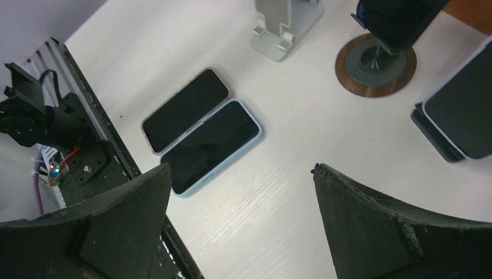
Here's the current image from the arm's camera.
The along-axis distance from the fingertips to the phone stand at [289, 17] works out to 24.1 cm.
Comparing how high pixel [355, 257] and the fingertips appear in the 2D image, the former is lower.
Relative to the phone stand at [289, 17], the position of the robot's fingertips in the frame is lower.
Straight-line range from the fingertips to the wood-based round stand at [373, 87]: 23.6 cm.
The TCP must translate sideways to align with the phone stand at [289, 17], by 5.9 cm to the right.
